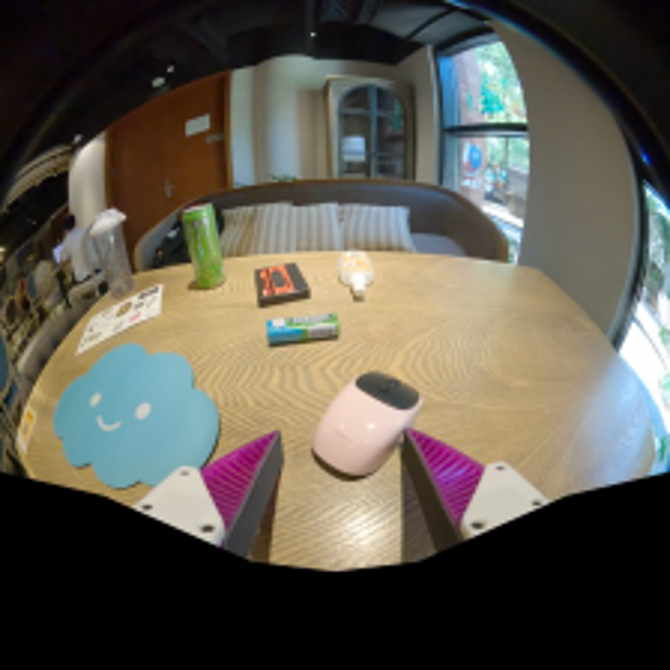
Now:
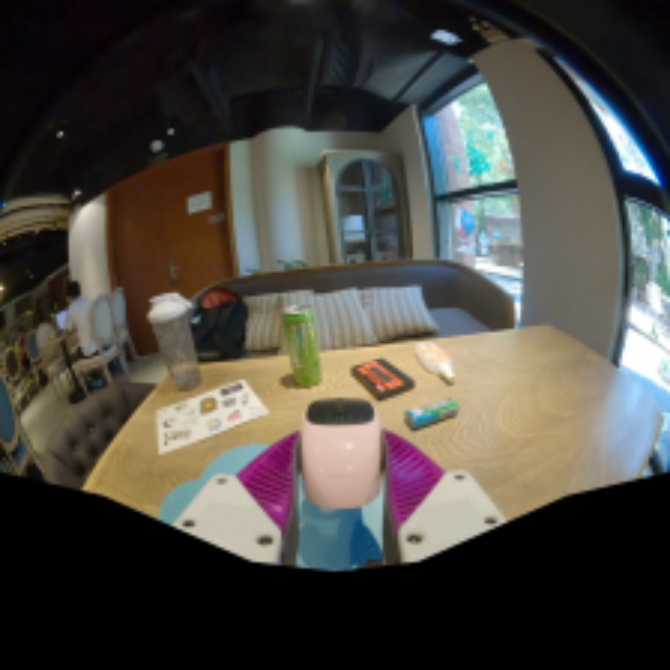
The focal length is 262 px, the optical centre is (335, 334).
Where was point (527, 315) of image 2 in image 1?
[523, 258]
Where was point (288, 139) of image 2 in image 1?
[293, 65]
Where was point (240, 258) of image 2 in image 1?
[235, 175]
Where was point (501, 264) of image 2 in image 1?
[505, 204]
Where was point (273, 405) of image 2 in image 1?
[167, 306]
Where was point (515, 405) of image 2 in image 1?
[436, 345]
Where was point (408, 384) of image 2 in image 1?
[303, 292]
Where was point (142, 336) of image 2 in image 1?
hidden
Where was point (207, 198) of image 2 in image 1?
[207, 120]
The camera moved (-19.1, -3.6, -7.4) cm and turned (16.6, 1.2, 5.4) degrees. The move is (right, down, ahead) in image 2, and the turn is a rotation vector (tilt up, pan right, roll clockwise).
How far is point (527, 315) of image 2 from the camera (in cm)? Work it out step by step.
Same point in image 1: (523, 258)
Lens distortion: too large to triangulate
Depth ≈ 117.9 cm
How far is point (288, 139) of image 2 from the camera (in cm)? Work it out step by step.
Same point in image 1: (293, 65)
Lens distortion: too large to triangulate
Depth ≈ 237.1 cm
